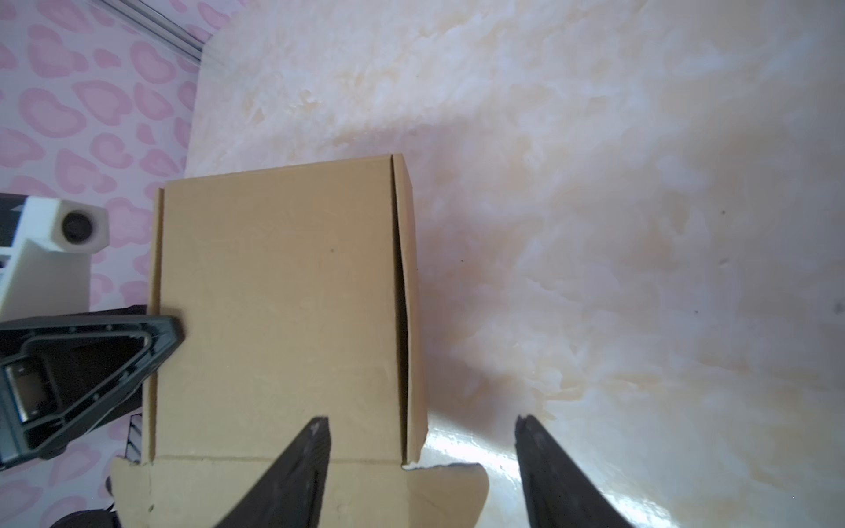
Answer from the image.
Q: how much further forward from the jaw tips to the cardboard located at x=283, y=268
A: 8.8cm.
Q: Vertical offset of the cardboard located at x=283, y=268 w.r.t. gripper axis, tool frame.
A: Up by 1.0cm.
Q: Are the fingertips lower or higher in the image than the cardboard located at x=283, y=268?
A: Lower.
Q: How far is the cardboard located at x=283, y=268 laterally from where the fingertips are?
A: Left by 7.6cm.
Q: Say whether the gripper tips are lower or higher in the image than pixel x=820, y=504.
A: Higher.
